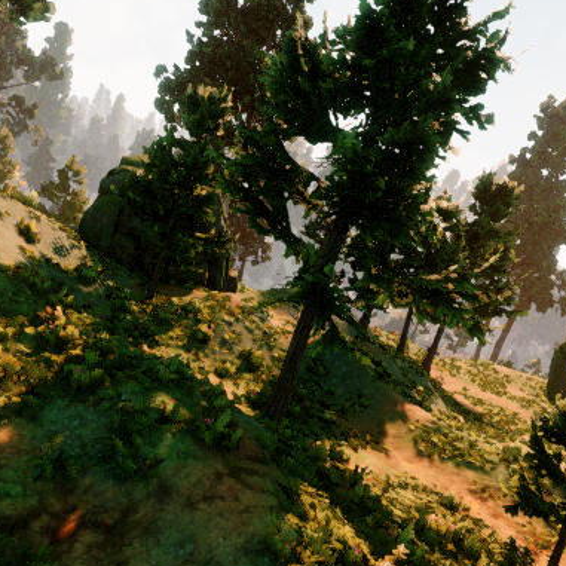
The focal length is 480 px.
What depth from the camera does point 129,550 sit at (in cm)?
507

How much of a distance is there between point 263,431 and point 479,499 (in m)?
4.99

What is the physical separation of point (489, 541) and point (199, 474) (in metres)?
5.61

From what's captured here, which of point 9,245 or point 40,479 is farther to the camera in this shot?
point 9,245

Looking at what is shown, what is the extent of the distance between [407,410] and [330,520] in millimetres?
7198

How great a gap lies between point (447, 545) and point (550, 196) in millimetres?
65442

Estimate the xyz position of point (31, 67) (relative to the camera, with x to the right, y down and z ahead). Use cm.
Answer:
(-4103, -3508, 7418)

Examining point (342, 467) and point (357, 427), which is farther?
point (357, 427)

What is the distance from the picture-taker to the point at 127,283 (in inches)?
551

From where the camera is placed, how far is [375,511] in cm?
736

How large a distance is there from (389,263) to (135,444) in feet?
33.4

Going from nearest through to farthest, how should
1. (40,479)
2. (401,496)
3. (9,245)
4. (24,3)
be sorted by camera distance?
(40,479)
(401,496)
(9,245)
(24,3)

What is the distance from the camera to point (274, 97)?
31.2ft

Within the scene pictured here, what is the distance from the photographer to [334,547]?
5.74 metres

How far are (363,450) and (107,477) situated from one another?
6368 millimetres

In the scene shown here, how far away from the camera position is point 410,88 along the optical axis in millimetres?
8193

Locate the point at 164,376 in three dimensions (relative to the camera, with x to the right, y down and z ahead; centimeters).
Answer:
(-192, 149, 750)

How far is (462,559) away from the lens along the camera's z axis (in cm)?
756

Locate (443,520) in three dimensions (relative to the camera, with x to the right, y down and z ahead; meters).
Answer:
(2.79, 4.19, 8.67)

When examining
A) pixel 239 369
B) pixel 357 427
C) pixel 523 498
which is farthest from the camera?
pixel 239 369

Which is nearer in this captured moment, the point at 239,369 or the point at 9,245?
the point at 9,245

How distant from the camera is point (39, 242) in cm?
1175

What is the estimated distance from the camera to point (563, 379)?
29.3 m
